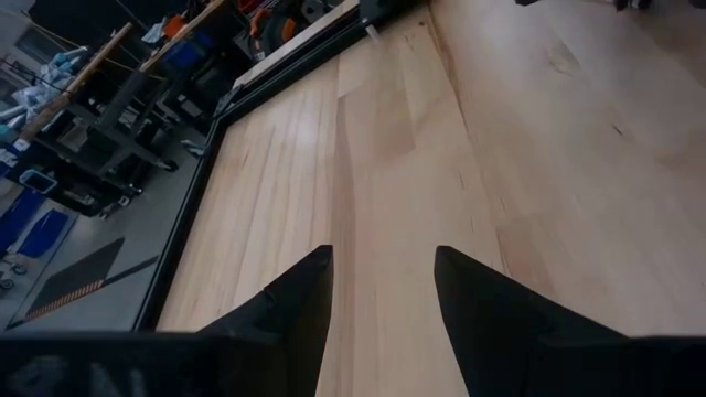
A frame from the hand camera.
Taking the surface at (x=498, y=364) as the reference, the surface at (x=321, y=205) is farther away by 11.0 inches.
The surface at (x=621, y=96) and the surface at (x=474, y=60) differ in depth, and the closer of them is the surface at (x=621, y=96).
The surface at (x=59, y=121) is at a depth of 121.2 inches.
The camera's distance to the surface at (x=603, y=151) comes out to 8.6 inches.
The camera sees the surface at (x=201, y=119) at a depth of 110.6 inches.
